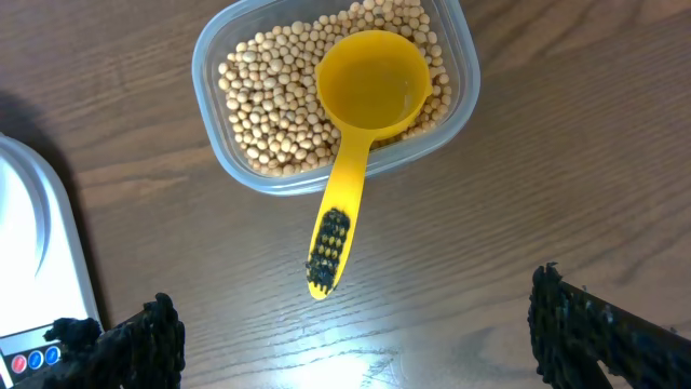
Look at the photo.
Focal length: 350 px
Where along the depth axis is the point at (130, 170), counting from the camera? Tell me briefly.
Looks like 0.281 meters.
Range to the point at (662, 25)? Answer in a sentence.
The camera is 0.259 meters from the point at (662, 25).
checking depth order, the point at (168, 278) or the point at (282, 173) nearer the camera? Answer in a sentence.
The point at (282, 173) is closer to the camera.
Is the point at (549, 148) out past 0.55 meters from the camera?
no
